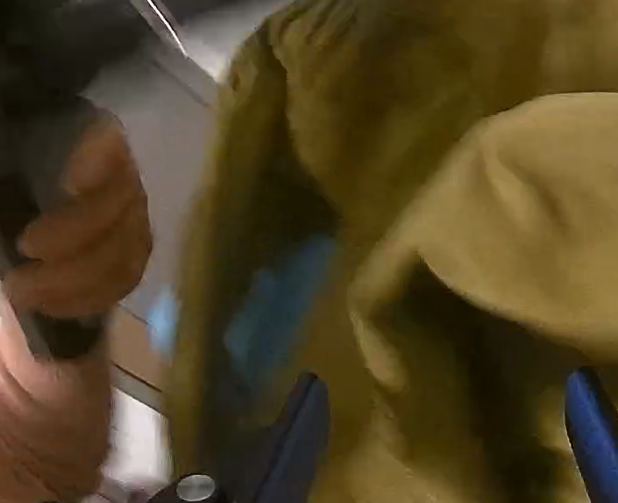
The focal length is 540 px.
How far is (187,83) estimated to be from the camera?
1501 mm

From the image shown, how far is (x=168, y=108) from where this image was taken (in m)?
1.48

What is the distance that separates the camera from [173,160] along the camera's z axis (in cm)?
150.2

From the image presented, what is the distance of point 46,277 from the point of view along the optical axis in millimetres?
130
